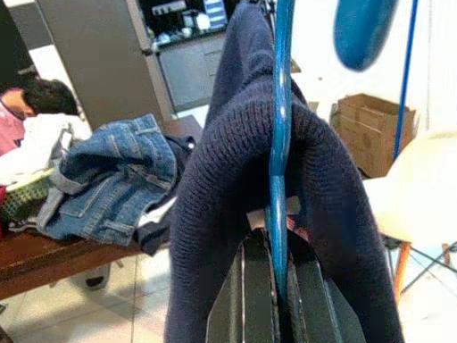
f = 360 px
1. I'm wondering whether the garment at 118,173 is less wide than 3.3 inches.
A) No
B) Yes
A
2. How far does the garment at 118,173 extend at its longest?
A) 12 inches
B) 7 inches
A
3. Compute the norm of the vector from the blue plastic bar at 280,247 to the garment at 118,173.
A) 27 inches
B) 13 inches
A
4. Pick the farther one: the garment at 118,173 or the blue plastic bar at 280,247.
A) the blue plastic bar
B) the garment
B
